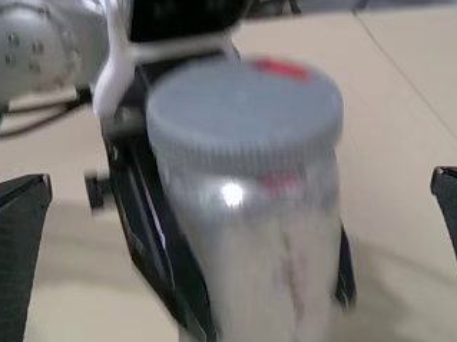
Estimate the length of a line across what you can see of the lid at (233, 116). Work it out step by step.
Actual size ~ 5.0 cm
Edge pixels: (146, 116), (341, 116)
Apparent size = 341 - 146 = 195 px
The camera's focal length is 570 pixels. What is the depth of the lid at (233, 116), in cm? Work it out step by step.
Distance = focal length * actual size / apparent size = 570 * 5.0 / 195 = 14.6 cm
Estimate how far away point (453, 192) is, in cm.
9.8
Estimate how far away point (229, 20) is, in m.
0.196
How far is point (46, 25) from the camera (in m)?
0.275
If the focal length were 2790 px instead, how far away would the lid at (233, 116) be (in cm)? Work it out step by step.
Distance = focal length * actual size / apparent size = 2790 * 5.0 / 195 = 71.5 cm
